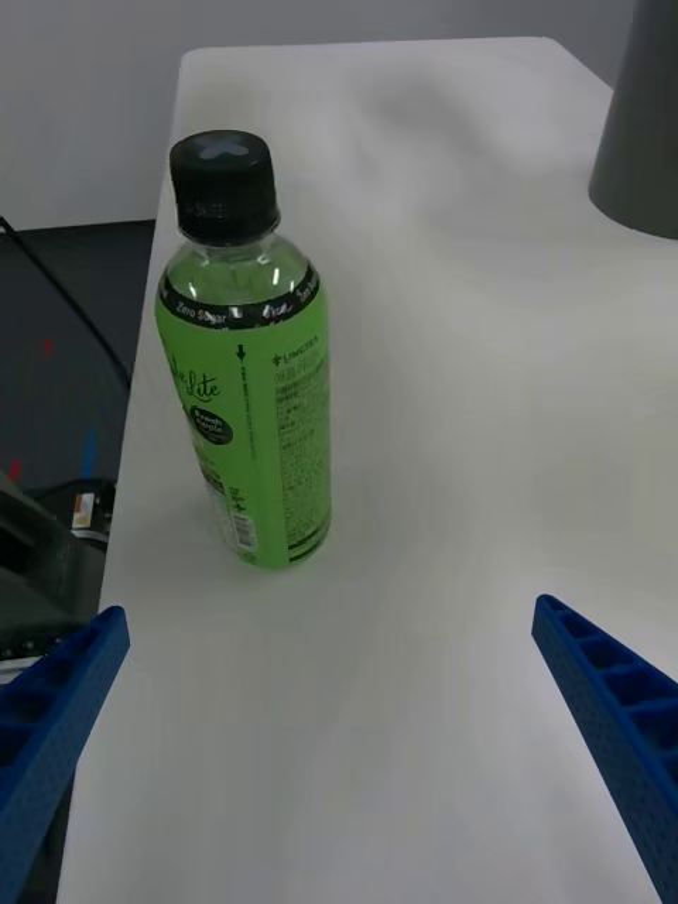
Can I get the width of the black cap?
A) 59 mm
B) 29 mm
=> B
